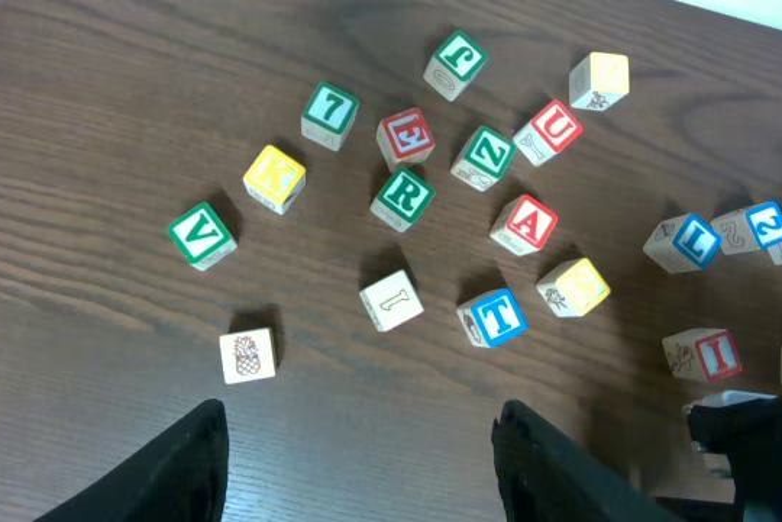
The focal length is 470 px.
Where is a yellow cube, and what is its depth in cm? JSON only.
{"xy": [275, 176], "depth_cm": 30.4}
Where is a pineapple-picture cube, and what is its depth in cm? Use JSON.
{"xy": [246, 347], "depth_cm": 28.7}
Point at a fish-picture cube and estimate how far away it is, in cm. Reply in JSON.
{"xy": [199, 232], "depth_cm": 29.3}
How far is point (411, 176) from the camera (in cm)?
31.5
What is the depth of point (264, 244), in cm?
32.7
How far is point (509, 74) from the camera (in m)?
0.367
